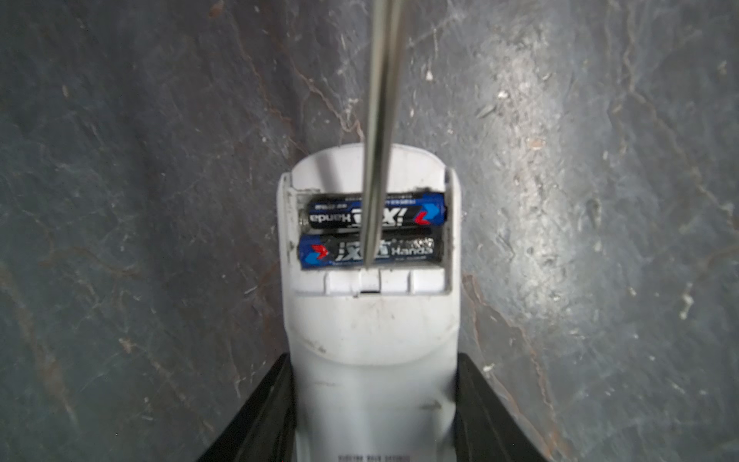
Measured in 3D, the distance from point (616, 42) to point (583, 405) is 12 cm.
The camera is separated from point (583, 405) by 10 cm.
Taking depth into account, point (676, 375) and point (393, 341) are 11 cm apart.
